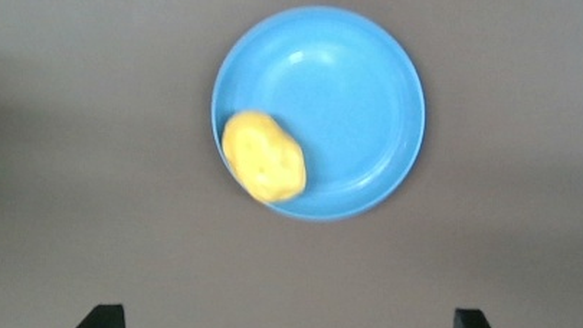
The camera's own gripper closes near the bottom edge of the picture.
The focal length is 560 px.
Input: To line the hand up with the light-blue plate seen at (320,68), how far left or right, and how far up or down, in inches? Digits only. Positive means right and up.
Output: (+0.1, +2.5)
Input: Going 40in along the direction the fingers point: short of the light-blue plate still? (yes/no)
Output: no
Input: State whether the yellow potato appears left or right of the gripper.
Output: left
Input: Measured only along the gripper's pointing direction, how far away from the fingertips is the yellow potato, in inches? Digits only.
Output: 13.1
